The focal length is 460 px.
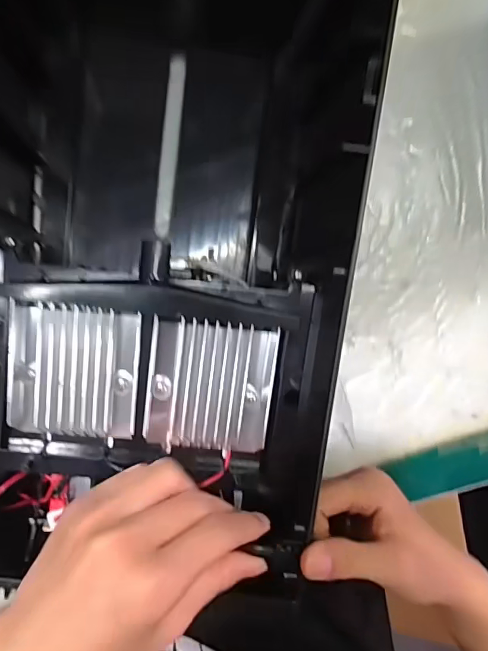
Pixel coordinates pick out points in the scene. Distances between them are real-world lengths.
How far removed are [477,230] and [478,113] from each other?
8.3 centimetres

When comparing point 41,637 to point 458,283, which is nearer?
point 41,637

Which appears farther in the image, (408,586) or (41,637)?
(408,586)

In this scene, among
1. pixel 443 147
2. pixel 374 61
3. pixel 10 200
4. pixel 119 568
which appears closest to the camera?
pixel 119 568

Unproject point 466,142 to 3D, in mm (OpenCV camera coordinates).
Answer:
(159, -131, 380)

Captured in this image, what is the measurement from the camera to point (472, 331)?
393 mm

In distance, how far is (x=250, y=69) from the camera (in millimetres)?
340

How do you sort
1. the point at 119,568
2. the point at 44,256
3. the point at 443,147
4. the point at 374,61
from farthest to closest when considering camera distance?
the point at 443,147
the point at 44,256
the point at 374,61
the point at 119,568

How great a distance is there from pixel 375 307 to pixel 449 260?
66 millimetres

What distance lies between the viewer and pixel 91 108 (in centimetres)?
31.9

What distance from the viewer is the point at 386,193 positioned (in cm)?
37.1

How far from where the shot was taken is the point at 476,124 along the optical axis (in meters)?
0.379

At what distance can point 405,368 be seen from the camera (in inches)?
15.18

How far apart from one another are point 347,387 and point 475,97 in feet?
0.752

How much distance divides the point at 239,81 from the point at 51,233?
0.559 ft

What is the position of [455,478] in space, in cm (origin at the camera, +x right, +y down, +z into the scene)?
(17.5, 13.3, 40.9)

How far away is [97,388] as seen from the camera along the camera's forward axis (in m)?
0.255

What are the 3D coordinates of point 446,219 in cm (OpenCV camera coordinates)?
(14.8, -7.6, 38.2)

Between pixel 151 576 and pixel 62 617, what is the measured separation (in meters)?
0.045

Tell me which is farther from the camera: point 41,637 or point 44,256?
point 44,256

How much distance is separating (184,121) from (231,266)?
10.7 cm

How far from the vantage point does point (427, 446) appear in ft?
1.296

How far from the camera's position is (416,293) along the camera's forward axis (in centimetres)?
38.2
